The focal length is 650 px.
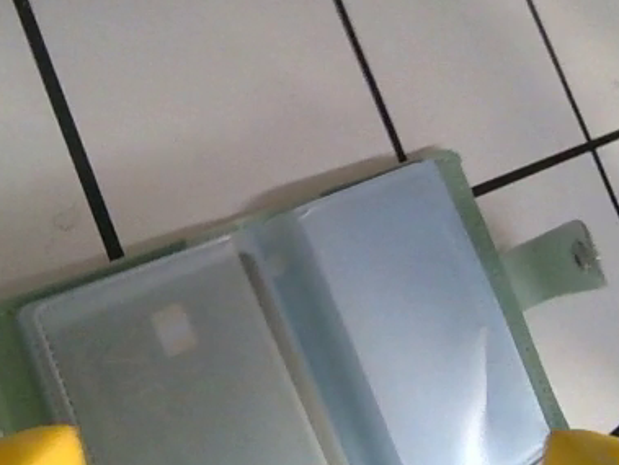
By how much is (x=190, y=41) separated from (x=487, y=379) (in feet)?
0.431

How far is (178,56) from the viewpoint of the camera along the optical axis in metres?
0.180

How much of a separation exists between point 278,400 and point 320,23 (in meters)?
0.120

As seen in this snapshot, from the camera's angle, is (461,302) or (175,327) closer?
(175,327)

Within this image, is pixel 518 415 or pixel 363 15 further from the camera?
pixel 363 15

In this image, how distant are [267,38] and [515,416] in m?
0.137

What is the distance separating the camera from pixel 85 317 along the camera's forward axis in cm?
14.1

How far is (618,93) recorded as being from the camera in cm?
28.5

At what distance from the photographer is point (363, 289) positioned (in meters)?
0.177

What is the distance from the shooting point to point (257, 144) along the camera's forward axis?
186 mm

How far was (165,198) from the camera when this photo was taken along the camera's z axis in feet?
0.551

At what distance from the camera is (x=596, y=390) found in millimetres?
233

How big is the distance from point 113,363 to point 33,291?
0.025 metres

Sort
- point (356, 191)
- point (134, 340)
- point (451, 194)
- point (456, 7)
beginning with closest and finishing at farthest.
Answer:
point (134, 340) < point (356, 191) < point (451, 194) < point (456, 7)

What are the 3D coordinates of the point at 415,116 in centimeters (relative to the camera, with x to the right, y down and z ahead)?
(3.6, -3.9, 22.0)

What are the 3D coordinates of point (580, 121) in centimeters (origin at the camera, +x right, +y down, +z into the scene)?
(11.2, -4.6, 26.7)

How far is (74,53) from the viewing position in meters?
0.165

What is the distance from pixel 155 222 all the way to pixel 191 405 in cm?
4.7

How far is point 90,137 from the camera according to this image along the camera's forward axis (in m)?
0.162

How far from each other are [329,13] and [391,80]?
0.030 meters

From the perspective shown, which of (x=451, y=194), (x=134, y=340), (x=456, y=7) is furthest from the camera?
(x=456, y=7)

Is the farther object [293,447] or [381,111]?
[381,111]

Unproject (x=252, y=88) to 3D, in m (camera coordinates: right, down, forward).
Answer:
(-0.017, -0.042, 0.189)
